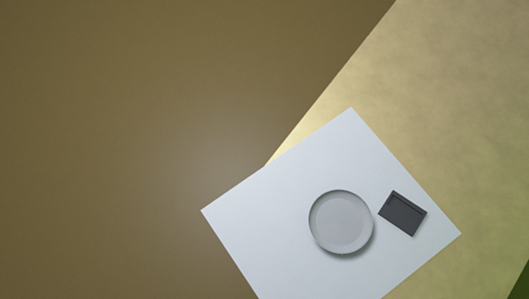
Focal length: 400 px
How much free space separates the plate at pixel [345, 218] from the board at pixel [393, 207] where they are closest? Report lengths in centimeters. 2 centimeters.
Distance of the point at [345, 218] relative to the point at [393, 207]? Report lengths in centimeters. 13 centimeters.
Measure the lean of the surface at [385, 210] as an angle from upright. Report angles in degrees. 90°.
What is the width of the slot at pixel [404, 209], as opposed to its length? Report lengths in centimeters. 3 centimeters.
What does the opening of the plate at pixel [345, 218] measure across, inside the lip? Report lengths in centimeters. 16 centimeters.
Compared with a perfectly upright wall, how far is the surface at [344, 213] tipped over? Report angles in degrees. 90°.
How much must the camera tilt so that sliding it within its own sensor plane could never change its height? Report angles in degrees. 19°.
